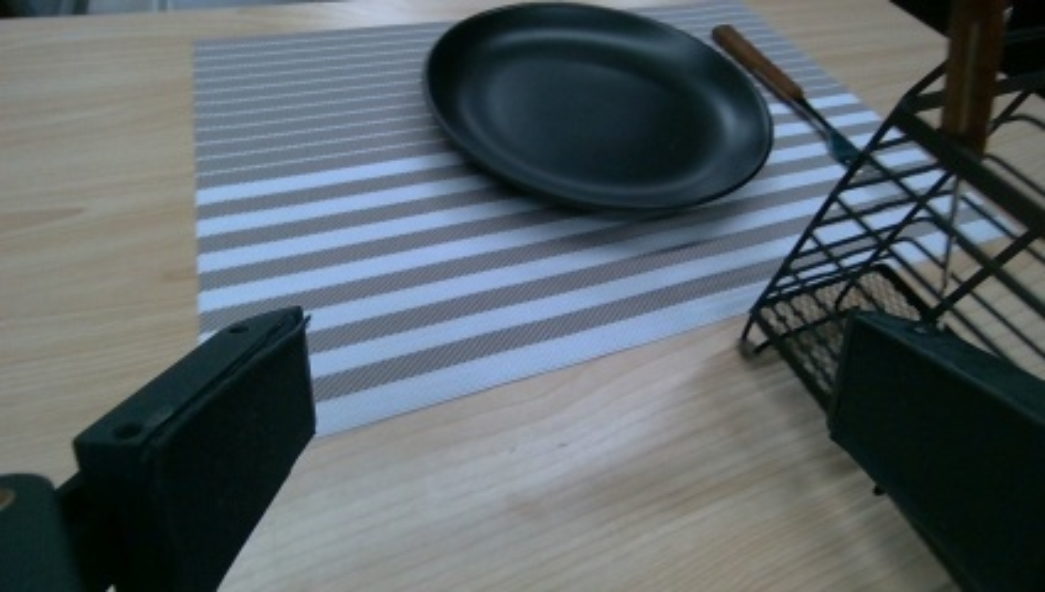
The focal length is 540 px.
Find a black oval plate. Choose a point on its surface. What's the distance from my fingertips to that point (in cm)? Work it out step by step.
Where the fingertips would meet: pixel (568, 331), depth ≈ 11.4 cm
Black oval plate: pixel (592, 102), depth ≈ 34.4 cm
Forward = object depth − fingertip depth = 34.4 − 11.4 = 23.0 cm
Right of the fingertips ≈ 3.5 cm
Down from the fingertips ≈ -13.2 cm
Distance = √(forward² + right² + down²) = √(23.0² + 3.5² + (-13.2)²) = 26.7 cm
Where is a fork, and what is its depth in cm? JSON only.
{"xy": [770, 75], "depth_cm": 38.9}
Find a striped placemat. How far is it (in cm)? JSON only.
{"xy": [373, 247], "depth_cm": 26.0}
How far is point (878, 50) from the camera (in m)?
0.455
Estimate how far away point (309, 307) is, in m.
0.236
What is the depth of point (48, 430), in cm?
19.3
